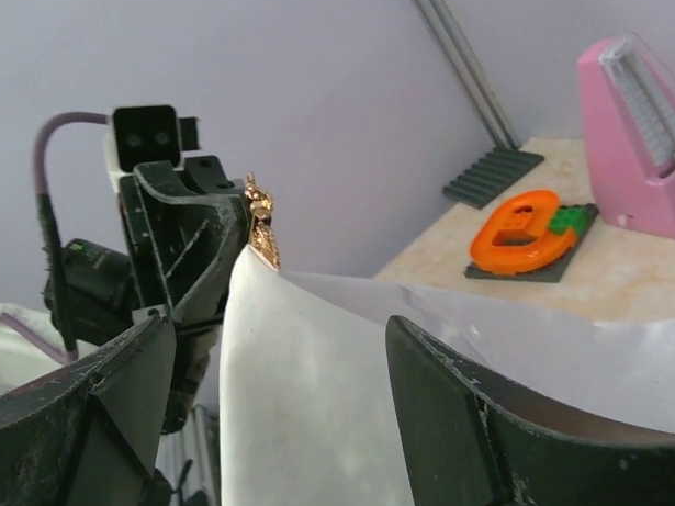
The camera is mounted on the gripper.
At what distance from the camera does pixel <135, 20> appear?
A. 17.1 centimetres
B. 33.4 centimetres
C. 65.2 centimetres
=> C.
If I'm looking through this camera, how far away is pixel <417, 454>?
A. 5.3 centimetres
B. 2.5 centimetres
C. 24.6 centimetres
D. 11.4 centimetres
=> D.
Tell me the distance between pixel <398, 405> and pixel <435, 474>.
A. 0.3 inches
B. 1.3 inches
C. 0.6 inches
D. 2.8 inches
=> B.
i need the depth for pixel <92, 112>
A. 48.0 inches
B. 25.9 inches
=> B.
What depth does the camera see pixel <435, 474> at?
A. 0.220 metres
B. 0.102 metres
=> B.
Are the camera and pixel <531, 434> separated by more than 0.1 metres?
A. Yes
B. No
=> B.
